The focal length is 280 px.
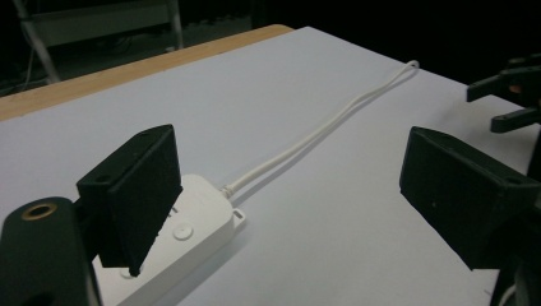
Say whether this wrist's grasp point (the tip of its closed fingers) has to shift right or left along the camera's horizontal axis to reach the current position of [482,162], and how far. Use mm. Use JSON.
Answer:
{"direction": "right", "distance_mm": 46}

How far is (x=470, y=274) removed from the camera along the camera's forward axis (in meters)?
0.243

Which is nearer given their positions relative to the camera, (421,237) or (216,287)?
(216,287)

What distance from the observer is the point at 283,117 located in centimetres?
39.4

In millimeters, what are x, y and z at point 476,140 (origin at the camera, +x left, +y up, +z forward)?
(-304, 17, 401)

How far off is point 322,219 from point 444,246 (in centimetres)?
11.8

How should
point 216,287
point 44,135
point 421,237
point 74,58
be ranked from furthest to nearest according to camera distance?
point 74,58, point 44,135, point 421,237, point 216,287

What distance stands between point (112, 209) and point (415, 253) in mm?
267

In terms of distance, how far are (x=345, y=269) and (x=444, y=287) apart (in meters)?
0.084

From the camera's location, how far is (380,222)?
27.6 centimetres

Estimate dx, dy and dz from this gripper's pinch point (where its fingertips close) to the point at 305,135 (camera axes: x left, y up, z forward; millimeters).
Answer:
(-38, 29, 256)

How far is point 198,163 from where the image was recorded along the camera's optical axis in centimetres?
31.2

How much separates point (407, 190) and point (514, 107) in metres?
0.551

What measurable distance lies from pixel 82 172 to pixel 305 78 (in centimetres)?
36.5

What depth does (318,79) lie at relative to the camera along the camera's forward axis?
49.1 cm

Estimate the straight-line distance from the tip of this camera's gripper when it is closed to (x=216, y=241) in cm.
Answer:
14.2

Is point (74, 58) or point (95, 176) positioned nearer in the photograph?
point (95, 176)

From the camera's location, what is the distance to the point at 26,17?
1.326 metres

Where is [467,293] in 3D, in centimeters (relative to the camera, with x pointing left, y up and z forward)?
(-16.6, -11.8, 22.9)

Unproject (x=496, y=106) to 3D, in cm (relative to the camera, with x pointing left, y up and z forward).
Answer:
(-40.1, 8.1, 48.2)

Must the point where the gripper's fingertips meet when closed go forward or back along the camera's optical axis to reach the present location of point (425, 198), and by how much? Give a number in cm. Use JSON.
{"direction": "back", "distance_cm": 2.4}

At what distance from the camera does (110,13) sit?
4.945ft

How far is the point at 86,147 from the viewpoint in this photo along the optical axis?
315 mm

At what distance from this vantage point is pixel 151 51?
83.81 inches

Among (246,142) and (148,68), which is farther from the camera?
(148,68)

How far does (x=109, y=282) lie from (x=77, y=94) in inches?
13.14

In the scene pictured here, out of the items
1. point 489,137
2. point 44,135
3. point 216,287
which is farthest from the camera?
point 489,137
